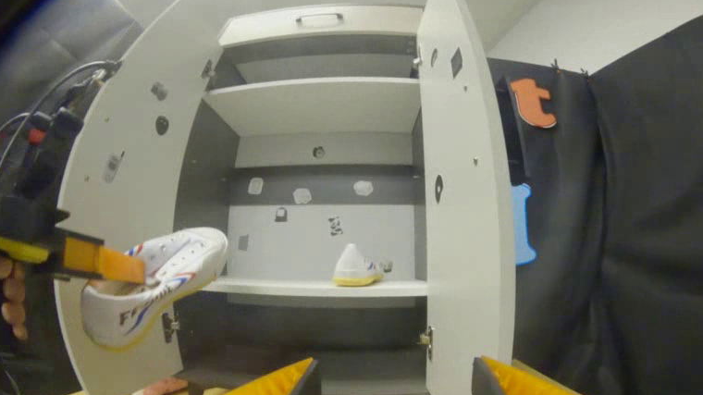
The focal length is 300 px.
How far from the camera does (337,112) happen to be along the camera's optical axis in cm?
72.2

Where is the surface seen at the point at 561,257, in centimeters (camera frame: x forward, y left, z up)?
(84.7, -74.4, -22.1)

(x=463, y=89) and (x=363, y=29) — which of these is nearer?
(x=463, y=89)

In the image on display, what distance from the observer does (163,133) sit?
44.7cm

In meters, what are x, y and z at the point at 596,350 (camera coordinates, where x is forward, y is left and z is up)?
(0.714, -0.952, -0.650)

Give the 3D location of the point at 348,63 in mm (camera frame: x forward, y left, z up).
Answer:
(739, 22, 419)

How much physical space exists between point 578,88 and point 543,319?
3.871 ft

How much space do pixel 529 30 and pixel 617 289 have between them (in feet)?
6.393

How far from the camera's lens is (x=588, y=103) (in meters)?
0.971

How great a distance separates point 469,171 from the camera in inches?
11.25

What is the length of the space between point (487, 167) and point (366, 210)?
1.826 ft

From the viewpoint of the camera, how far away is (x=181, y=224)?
539 millimetres

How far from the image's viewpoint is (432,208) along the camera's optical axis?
1.429 feet

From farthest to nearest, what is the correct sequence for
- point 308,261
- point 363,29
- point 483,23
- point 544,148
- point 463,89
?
point 483,23 > point 544,148 > point 308,261 > point 363,29 > point 463,89

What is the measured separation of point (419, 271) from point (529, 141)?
0.745 meters

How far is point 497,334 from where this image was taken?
187mm

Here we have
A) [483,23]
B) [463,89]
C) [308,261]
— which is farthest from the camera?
[483,23]

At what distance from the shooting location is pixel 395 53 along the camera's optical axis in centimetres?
68.4

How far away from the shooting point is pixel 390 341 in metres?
0.628

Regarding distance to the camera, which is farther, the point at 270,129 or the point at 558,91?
the point at 558,91

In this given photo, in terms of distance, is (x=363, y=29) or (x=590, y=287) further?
(x=590, y=287)

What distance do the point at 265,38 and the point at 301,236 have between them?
0.593 meters

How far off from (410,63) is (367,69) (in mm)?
119
